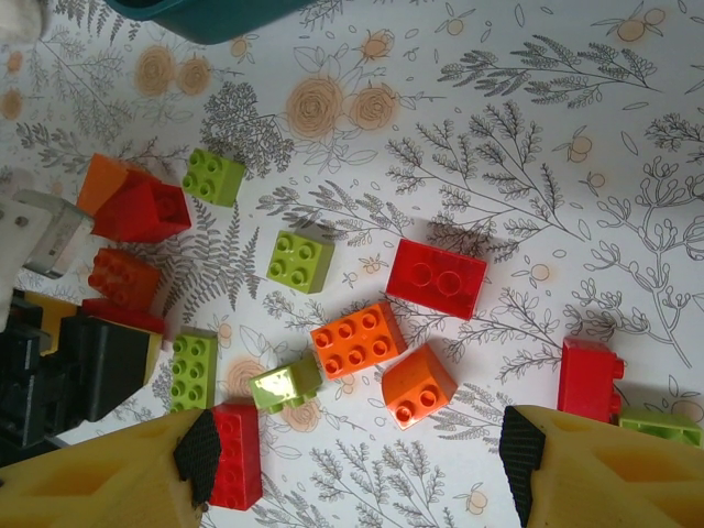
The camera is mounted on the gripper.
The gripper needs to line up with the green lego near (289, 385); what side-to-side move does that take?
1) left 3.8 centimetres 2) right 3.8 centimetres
1
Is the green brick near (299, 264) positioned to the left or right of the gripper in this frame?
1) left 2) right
1
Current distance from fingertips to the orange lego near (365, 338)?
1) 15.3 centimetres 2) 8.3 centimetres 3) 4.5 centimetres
1
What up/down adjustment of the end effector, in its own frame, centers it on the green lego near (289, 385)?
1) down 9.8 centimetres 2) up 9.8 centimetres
1
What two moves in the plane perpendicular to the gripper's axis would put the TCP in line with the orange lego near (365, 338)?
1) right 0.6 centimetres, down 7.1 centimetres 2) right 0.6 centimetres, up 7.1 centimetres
1
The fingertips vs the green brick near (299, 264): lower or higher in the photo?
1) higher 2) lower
2
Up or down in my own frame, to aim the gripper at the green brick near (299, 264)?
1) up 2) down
2
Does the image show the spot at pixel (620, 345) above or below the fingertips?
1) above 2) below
1
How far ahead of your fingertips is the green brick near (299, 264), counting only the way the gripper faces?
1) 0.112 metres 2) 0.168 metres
2
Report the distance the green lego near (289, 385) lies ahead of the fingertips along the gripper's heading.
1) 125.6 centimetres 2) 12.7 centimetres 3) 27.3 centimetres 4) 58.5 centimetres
2
